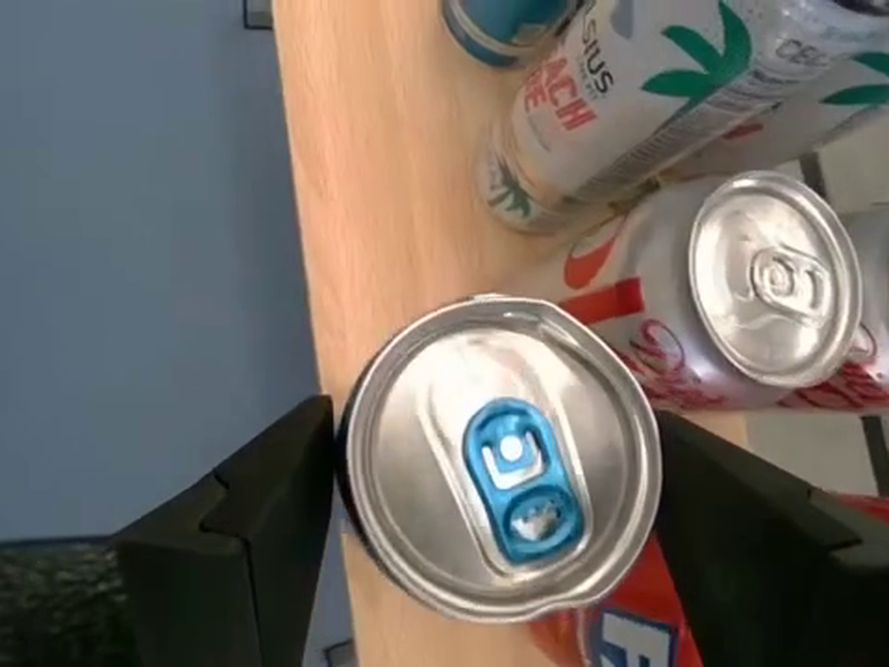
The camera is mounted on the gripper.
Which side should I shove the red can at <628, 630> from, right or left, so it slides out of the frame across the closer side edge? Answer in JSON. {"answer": "left"}
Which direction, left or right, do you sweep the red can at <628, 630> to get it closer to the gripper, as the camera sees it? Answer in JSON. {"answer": "left"}
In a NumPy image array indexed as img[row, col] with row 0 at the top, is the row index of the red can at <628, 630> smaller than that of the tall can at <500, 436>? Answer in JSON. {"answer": "no"}
